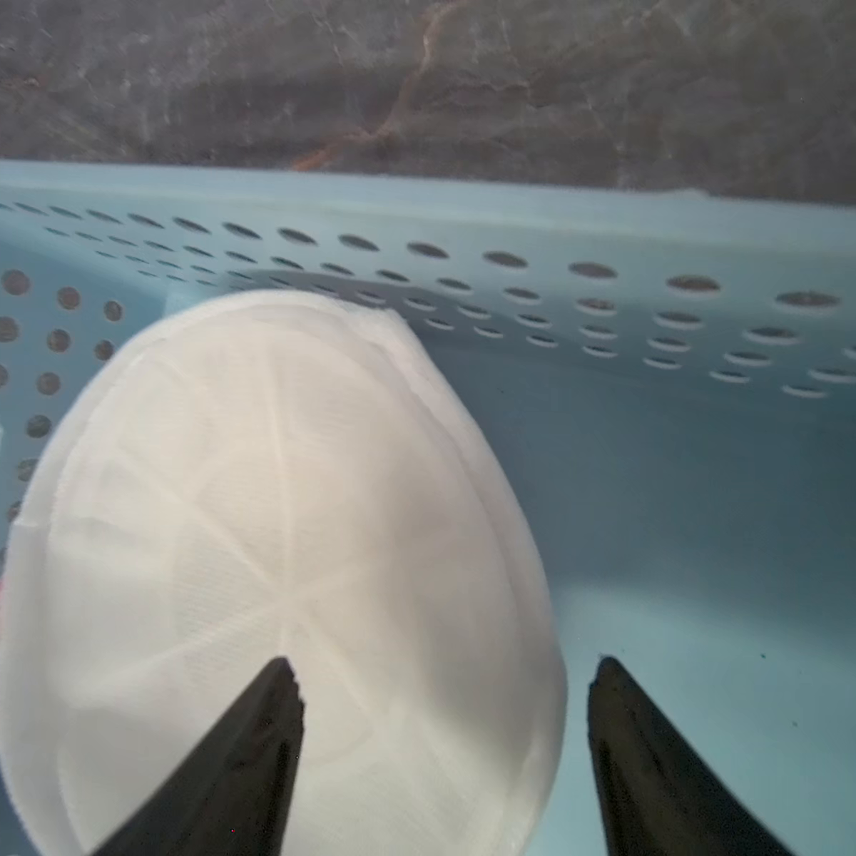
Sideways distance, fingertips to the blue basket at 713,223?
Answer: I'd say 1.4 inches right.
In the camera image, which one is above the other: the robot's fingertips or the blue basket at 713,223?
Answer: The blue basket at 713,223 appears above the robot's fingertips in the camera image.
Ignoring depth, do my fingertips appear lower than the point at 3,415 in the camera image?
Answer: Yes.
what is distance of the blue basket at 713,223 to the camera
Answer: Roughly 2.4 inches from the viewpoint.
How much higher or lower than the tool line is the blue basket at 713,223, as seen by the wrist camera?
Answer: Jog 3.2 inches up.
